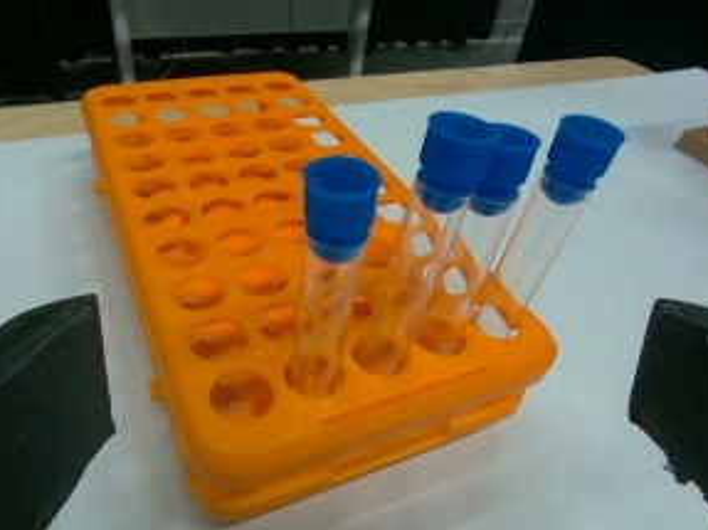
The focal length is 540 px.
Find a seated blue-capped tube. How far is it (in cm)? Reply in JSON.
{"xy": [462, 136], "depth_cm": 12.1}
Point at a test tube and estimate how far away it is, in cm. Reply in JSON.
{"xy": [341, 178], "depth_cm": 11.4}
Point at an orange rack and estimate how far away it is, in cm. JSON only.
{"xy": [208, 141], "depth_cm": 25.7}
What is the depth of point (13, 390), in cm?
6.4
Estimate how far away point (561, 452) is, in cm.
20.4
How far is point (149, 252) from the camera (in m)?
0.193
